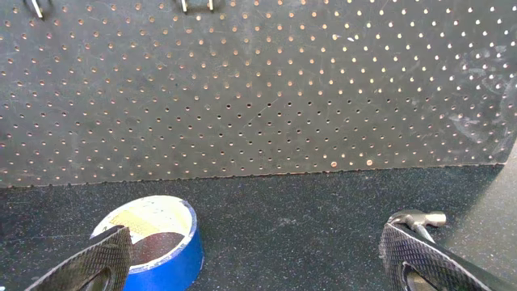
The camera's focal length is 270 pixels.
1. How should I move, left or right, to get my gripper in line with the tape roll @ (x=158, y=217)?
Left
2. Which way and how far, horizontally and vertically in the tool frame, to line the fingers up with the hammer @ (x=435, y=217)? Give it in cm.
Right by 19.3 centimetres, down by 13.0 centimetres
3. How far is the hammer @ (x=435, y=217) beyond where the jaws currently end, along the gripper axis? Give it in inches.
5.9 inches
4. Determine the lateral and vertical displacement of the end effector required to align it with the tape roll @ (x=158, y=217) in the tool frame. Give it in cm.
Left by 10.9 centimetres, down by 12.7 centimetres
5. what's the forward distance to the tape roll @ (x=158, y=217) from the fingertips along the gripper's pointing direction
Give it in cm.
14.0 centimetres
